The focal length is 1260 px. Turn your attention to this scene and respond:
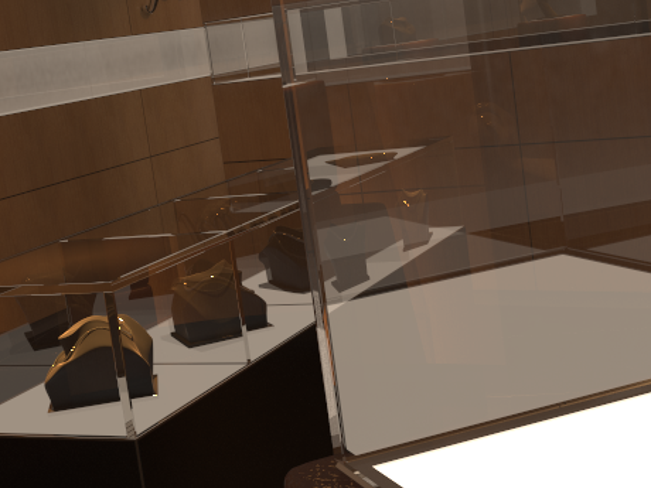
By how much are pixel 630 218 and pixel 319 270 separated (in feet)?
0.92

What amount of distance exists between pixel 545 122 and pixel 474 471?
169mm

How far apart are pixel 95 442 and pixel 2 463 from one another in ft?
0.98

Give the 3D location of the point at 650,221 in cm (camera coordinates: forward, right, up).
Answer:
(37, 10, 1)

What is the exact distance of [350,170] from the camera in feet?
1.91

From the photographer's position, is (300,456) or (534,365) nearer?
(534,365)

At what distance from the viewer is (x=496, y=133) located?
450 mm

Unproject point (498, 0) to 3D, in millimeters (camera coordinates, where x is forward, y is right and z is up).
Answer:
(430, 59, 83)

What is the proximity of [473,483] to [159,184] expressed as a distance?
9.11 metres

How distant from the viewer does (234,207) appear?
3818mm

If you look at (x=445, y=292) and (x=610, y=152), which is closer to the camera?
(x=610, y=152)

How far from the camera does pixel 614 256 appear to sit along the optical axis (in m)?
0.40

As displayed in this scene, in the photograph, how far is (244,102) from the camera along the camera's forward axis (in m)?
7.99

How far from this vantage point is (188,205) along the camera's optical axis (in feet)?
13.1

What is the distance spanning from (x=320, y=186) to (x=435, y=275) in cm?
12

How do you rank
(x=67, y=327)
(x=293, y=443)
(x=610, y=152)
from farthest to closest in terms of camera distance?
(x=293, y=443) → (x=67, y=327) → (x=610, y=152)

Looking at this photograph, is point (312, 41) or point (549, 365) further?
point (312, 41)

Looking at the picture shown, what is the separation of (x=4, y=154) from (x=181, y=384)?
202 inches

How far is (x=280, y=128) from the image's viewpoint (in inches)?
310

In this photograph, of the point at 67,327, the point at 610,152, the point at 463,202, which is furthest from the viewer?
the point at 67,327

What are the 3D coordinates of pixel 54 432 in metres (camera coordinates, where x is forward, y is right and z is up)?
(3.01, -0.65, -0.45)

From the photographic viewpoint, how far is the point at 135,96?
927cm

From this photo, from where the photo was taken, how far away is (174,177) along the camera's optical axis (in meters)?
9.73
